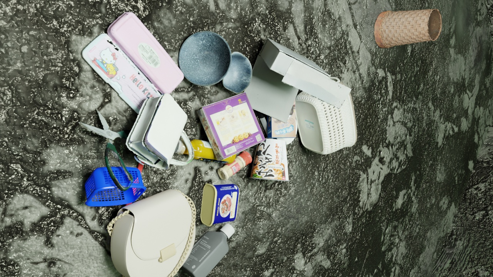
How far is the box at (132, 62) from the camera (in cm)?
80.8
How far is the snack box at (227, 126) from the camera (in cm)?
95.4
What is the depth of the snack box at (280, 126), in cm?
111.1
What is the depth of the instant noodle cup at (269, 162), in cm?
109.0
